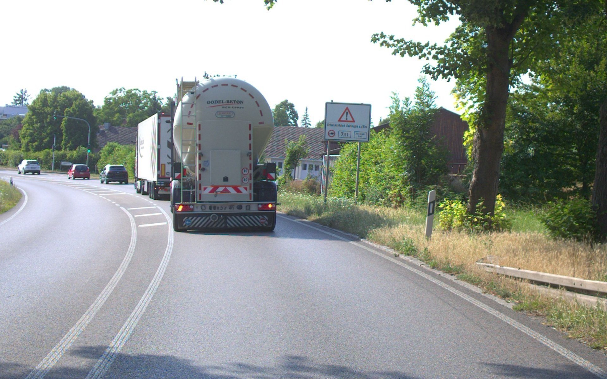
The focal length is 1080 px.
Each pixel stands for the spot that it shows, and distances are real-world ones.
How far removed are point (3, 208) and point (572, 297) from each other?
30.6 metres

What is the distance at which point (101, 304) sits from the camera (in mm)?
12185

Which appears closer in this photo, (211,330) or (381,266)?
(211,330)

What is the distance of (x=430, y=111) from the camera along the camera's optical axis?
34.9 metres

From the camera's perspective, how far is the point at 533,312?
38.3 feet

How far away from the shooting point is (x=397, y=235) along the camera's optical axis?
21.3m

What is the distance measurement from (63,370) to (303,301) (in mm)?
4640

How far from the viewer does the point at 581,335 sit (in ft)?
33.3

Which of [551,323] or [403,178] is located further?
[403,178]

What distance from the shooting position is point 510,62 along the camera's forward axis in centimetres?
2062

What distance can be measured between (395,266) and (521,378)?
9103 millimetres

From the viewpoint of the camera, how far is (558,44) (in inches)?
834

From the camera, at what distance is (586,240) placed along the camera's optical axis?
1682 cm

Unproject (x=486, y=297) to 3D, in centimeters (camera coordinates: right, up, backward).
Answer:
(227, -136, -1330)

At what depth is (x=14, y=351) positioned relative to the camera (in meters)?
8.97

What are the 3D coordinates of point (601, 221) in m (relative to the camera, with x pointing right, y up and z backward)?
(4.68, -0.55, -16.88)

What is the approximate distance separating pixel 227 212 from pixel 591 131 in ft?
39.6

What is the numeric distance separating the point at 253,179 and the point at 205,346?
1651cm

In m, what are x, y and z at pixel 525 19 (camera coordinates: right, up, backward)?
(4.29, 3.18, -20.77)

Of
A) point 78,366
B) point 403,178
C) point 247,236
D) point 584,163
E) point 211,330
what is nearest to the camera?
point 78,366

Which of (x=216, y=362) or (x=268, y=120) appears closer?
(x=216, y=362)

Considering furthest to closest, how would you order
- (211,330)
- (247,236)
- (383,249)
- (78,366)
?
(247,236), (383,249), (211,330), (78,366)

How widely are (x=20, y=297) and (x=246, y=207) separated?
1311cm
